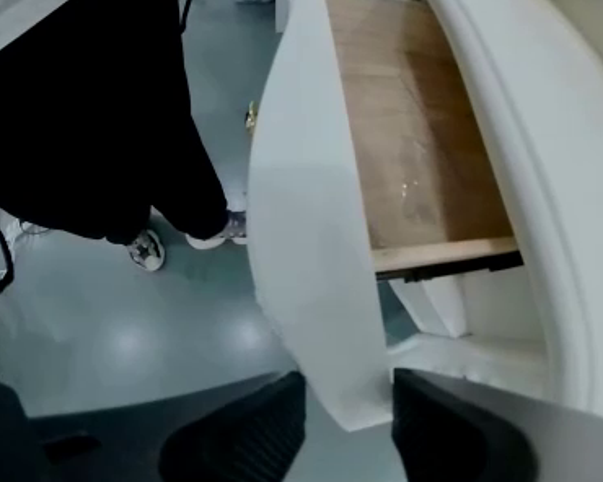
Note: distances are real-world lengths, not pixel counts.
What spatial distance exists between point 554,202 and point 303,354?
5.28 inches

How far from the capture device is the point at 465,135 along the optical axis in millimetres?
244

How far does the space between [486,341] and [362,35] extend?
1.236 ft

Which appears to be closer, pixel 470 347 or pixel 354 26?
pixel 470 347

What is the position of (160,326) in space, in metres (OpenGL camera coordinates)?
(-0.477, -0.277, -0.769)

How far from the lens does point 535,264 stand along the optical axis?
0.09 meters

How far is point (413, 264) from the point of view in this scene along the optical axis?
132 millimetres

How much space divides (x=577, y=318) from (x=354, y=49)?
357 mm

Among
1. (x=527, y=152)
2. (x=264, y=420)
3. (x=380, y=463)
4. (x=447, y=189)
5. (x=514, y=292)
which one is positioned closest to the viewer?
(x=264, y=420)

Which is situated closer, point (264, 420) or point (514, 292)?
point (264, 420)

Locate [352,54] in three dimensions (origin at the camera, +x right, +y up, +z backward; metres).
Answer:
(0.056, 0.242, -0.270)

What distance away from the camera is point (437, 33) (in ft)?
0.77

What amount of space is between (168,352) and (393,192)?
33.61 inches

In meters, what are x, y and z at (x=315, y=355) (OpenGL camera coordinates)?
(0.004, -0.046, -0.094)

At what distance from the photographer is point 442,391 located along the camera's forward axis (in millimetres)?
59

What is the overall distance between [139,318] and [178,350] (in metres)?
0.18

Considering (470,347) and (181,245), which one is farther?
(181,245)

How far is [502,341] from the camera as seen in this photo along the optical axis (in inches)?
6.01

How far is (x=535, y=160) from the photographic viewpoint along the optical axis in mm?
83

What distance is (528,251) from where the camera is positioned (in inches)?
3.60

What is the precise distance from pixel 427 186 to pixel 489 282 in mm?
114

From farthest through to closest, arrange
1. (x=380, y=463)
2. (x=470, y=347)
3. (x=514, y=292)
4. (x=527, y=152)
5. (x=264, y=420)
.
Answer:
(x=380, y=463) > (x=470, y=347) > (x=514, y=292) > (x=527, y=152) > (x=264, y=420)

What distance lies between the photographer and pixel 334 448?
626 millimetres
